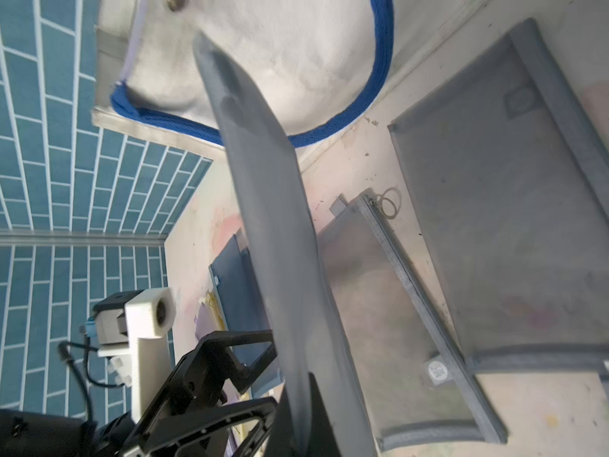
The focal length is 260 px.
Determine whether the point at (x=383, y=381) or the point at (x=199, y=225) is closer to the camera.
The nearer one is the point at (x=383, y=381).
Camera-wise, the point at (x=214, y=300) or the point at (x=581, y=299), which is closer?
Going with the point at (x=581, y=299).
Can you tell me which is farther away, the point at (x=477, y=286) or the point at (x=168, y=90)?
That would be the point at (x=477, y=286).
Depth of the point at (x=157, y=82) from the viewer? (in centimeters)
I'd estimate 17.5 cm.
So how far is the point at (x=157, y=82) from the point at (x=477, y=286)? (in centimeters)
Somewhere around 28.7 cm.
